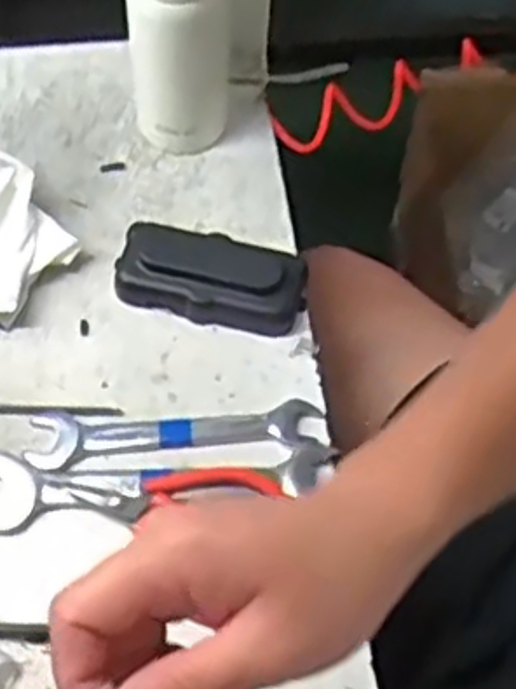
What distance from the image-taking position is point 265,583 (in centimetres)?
29.7

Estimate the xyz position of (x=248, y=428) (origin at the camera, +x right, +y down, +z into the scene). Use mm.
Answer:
(-5, 46, 531)

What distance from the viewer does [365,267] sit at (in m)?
0.736

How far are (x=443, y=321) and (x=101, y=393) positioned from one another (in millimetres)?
285

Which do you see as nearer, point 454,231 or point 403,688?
point 403,688

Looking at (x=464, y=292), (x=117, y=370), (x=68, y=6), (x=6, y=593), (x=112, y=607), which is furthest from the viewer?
(x=68, y=6)

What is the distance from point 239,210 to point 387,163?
69.3 cm

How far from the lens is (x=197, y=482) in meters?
0.509

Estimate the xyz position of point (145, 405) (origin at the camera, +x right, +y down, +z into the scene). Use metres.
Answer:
(-0.062, 0.034, 0.537)

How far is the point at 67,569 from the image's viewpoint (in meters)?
0.488

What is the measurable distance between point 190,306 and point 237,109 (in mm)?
164

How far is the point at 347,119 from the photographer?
1.209 metres

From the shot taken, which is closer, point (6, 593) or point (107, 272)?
point (6, 593)

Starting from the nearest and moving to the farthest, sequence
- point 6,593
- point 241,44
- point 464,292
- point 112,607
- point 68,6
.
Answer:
point 112,607
point 6,593
point 241,44
point 464,292
point 68,6

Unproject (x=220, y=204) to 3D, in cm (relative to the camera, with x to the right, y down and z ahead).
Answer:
(-2.3, -8.4, 60.3)

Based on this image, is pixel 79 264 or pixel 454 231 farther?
pixel 454 231

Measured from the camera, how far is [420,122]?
111.5 centimetres

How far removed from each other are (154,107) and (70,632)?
377 millimetres

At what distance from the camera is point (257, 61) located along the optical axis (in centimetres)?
64.8

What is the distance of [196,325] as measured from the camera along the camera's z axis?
563 millimetres

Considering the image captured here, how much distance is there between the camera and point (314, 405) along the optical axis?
54.0 centimetres

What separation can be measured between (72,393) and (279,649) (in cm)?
27.2

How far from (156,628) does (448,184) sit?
927mm
